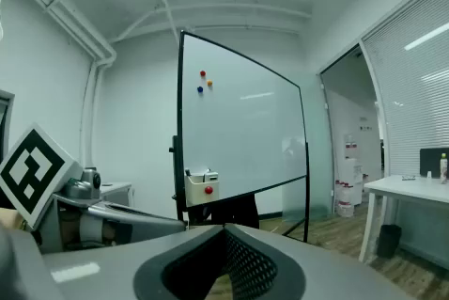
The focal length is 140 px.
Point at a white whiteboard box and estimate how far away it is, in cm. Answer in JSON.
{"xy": [197, 189], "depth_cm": 51.6}
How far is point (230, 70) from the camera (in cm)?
75.7
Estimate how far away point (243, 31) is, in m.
2.093
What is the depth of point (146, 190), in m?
1.933
